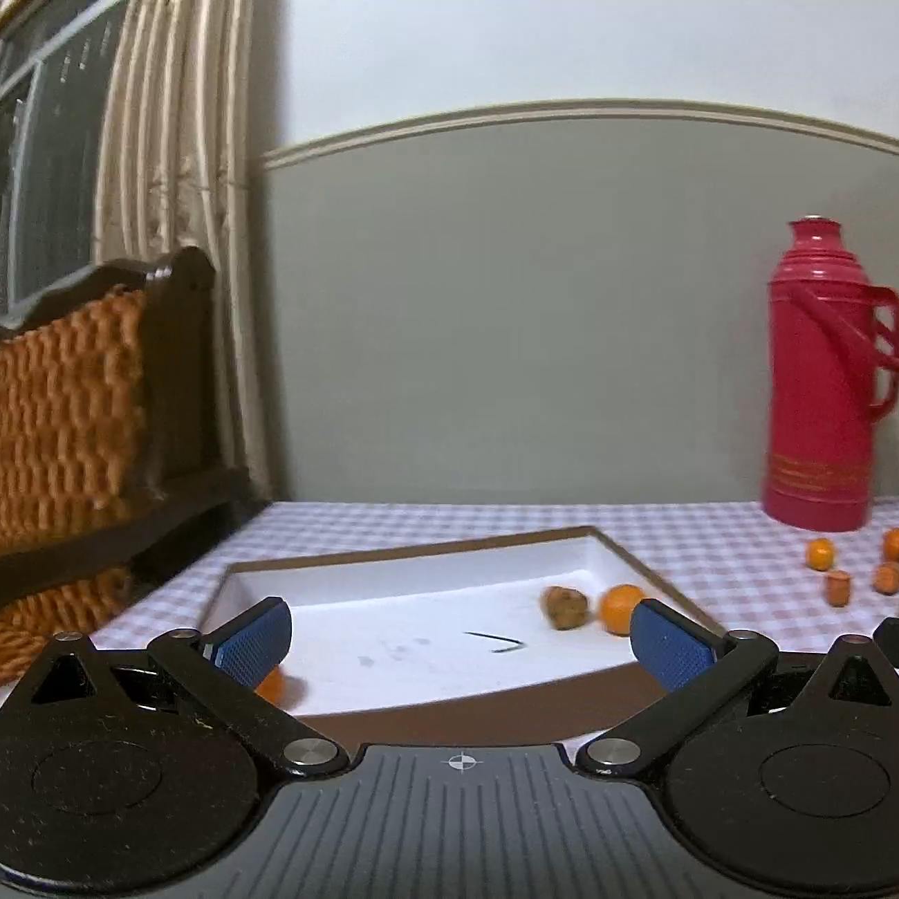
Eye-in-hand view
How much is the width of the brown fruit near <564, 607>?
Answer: 3.6 cm.
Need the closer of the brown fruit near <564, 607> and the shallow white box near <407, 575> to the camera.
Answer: The brown fruit.
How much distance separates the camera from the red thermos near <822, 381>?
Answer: 46.7 cm.
